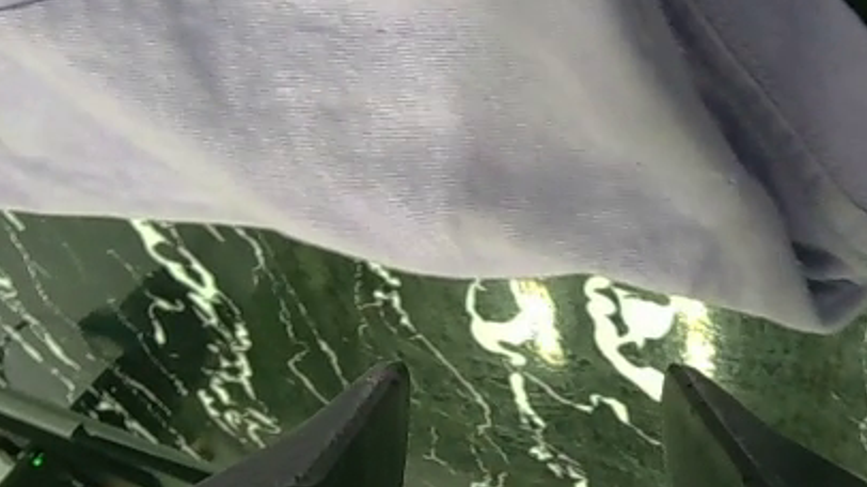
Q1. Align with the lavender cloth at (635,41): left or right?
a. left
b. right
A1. b.

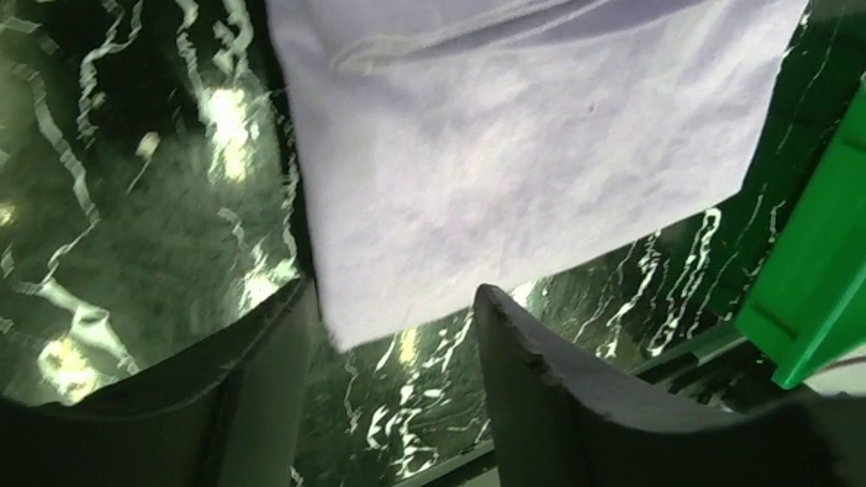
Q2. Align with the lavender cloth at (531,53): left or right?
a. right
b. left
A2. a.

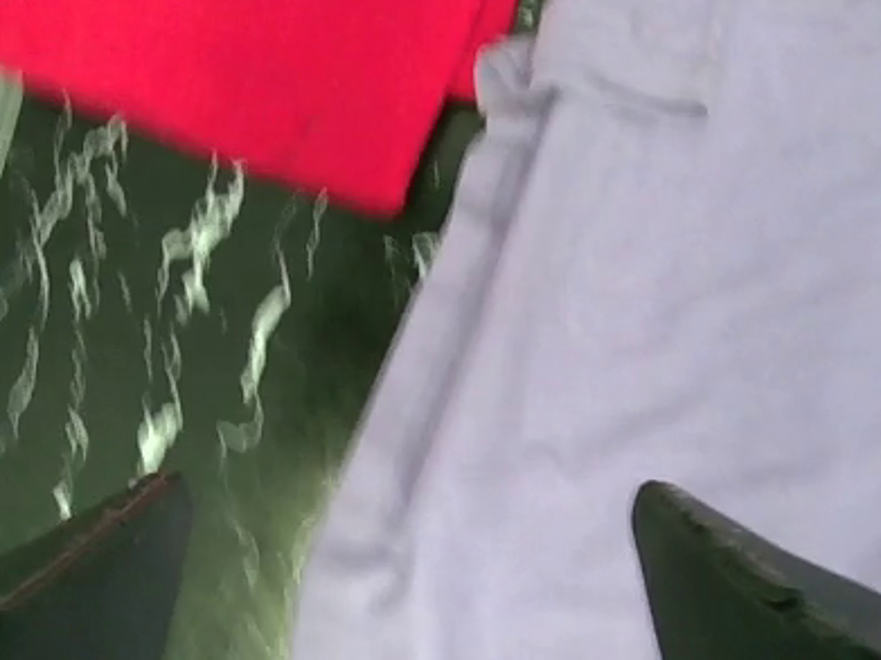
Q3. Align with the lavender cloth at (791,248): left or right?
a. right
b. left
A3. a.

